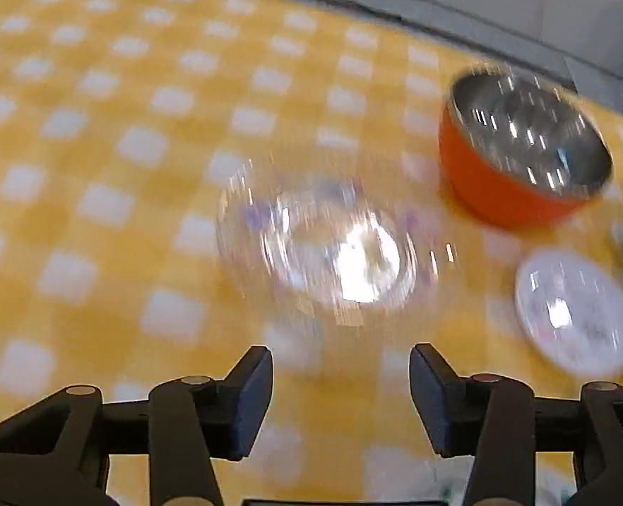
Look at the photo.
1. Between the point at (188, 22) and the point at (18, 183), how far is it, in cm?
My estimate is 22.6cm.
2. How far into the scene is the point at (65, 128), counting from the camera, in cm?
Approximately 32.1cm.
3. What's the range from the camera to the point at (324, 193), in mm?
The camera is 331mm from the point at (324, 193).
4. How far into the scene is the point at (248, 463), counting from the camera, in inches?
About 8.8in from the camera.
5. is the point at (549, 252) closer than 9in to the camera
No.
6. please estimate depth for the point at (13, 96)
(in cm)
32.8cm or so.
